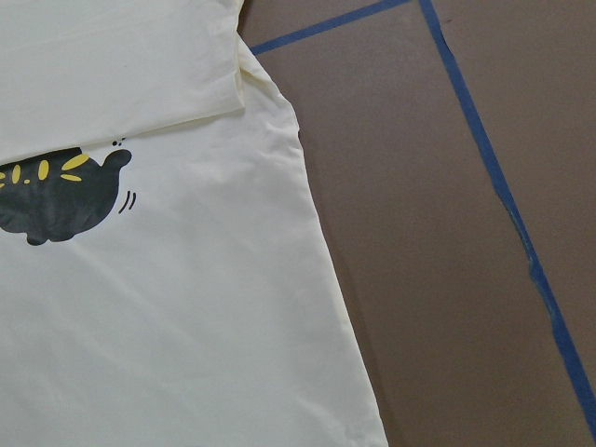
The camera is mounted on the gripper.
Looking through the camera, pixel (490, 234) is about 12.1 in away.
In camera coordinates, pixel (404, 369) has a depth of 11.6 in.
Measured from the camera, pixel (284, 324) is 12.5 in away.
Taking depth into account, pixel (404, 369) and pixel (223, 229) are 6.8 in apart.
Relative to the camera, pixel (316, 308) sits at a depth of 12.4 in.
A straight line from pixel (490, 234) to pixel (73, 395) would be 13.3 in long.
